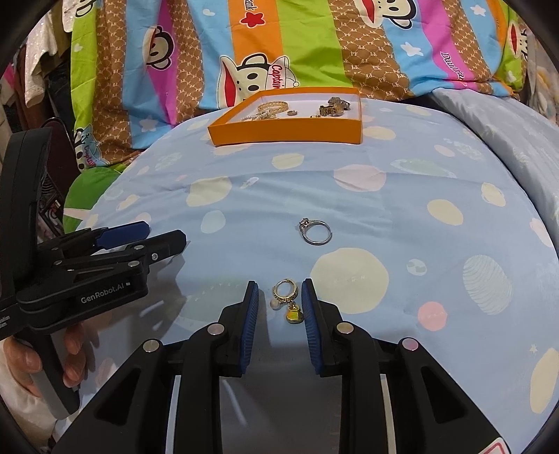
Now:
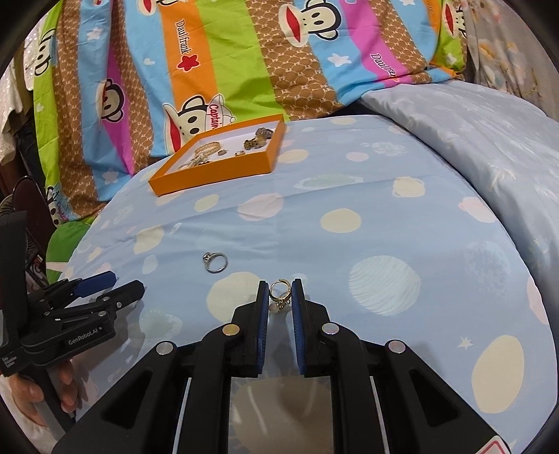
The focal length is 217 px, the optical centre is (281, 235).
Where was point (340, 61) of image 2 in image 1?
[412, 52]
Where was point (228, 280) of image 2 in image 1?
[335, 256]
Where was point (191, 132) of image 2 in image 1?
[250, 88]
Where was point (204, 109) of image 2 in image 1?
[266, 68]
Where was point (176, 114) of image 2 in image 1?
[235, 68]
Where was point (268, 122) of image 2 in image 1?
[341, 93]
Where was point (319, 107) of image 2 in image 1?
[390, 91]
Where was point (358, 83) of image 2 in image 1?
[429, 77]
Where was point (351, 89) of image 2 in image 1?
[423, 81]
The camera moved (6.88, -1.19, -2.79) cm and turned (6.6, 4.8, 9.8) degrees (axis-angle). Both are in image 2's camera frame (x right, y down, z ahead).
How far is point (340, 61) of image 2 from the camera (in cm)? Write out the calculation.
Match in image 1: (412, 52)
Lens distortion: too large to triangulate
Depth ≈ 43.7 cm
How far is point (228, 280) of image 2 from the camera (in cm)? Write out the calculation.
Match in image 1: (335, 256)
Lens distortion: small
Corrected for the turn = (335, 256) rotated by (-6.6, -4.8, -9.8) degrees = (322, 273)
Disparity in x = 322 - 228 = 94 px
Pixels from centre = 322 - 281 = 41 px
Depth = (focal length × move right - pixels from centre × move ahead) / disparity = (217 × 6.88 - 41 × (-2.79)) / 94 = (1492.96 - (-114.39)) / 94 = 1607.35 / 94 = 17.1 cm
